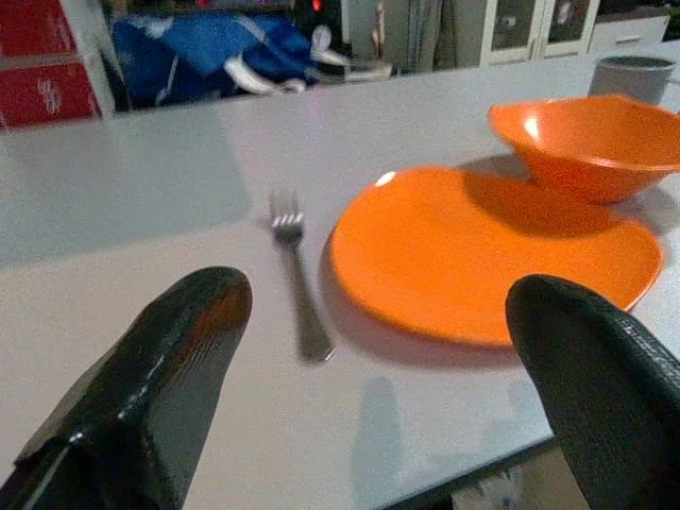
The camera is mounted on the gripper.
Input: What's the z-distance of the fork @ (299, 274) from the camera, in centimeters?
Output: 31.0
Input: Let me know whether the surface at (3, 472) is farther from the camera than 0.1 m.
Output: Yes.
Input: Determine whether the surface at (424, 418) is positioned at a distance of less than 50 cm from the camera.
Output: Yes.
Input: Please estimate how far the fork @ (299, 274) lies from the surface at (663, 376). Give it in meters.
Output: 0.261
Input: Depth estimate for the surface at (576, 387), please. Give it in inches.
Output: 3.0
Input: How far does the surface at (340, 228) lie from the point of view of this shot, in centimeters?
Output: 34.2
